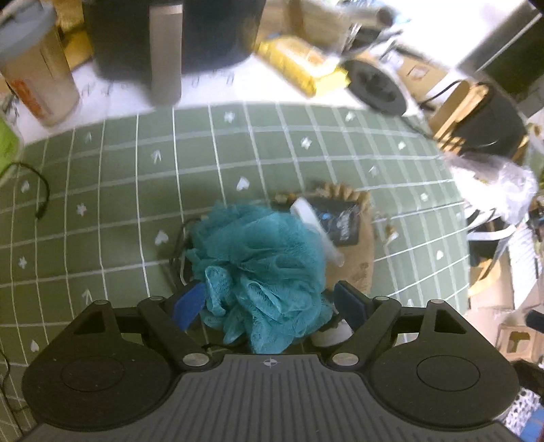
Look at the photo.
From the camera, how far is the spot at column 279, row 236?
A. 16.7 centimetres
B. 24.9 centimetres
A
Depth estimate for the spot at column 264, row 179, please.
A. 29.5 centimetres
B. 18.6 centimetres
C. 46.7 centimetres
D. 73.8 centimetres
A
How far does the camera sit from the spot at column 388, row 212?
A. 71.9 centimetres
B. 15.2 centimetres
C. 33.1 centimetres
C
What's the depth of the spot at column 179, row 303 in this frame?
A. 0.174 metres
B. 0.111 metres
B
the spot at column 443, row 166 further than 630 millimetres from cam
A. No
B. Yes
A
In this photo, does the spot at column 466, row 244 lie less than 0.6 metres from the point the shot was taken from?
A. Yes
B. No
A
